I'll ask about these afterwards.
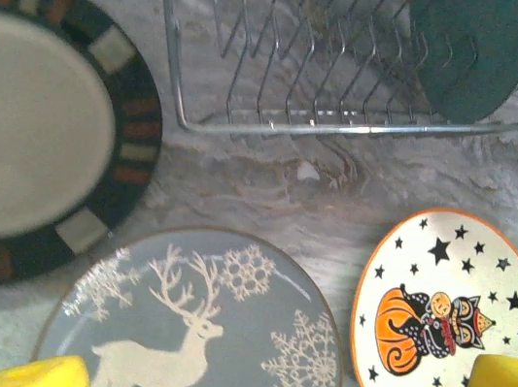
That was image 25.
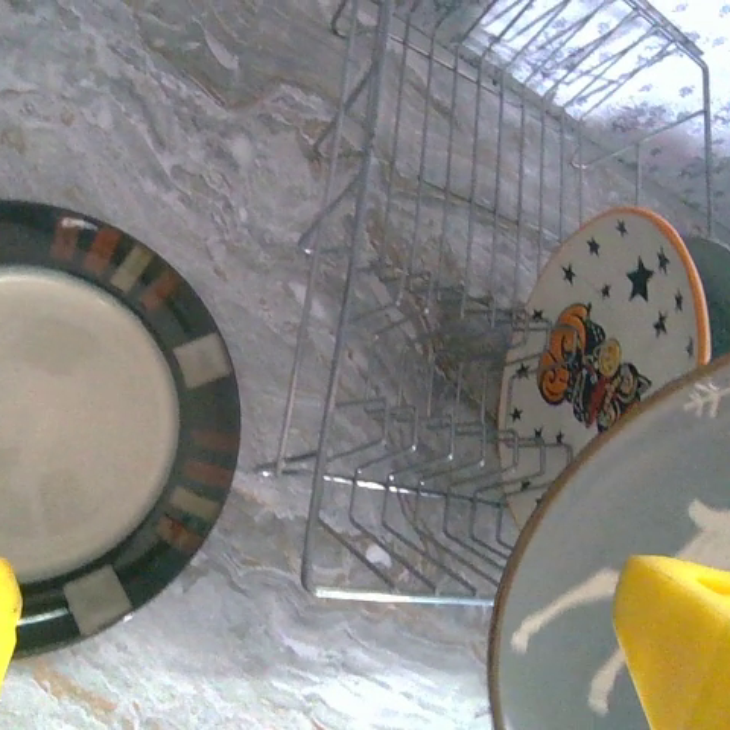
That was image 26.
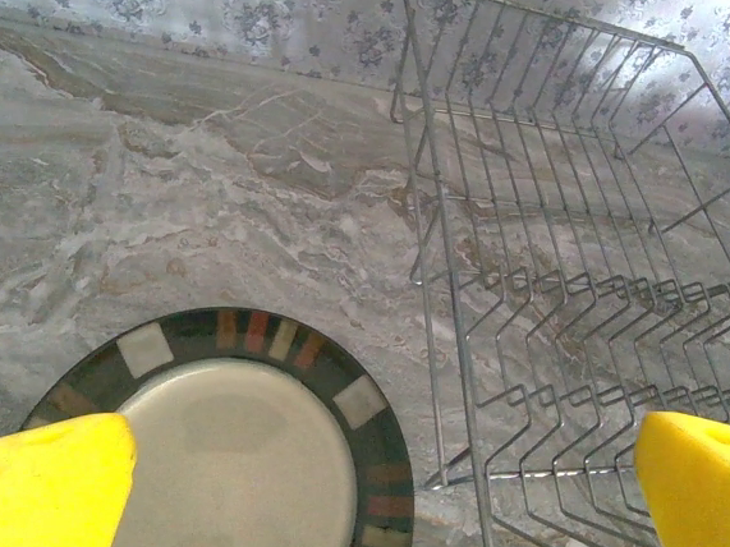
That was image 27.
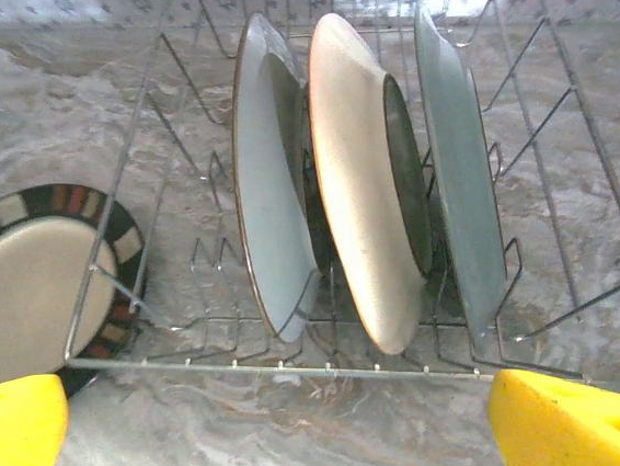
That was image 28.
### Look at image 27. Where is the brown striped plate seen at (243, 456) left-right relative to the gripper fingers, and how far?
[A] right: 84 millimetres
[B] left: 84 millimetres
[B] left: 84 millimetres

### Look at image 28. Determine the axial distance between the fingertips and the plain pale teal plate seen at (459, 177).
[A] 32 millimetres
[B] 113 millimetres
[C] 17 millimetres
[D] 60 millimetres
[B] 113 millimetres

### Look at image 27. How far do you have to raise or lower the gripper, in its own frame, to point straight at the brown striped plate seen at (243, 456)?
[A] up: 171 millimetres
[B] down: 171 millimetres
[B] down: 171 millimetres

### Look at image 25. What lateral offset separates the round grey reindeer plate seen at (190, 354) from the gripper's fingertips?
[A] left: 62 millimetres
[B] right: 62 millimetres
[A] left: 62 millimetres

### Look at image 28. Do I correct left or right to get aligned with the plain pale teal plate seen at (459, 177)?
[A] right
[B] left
[A] right

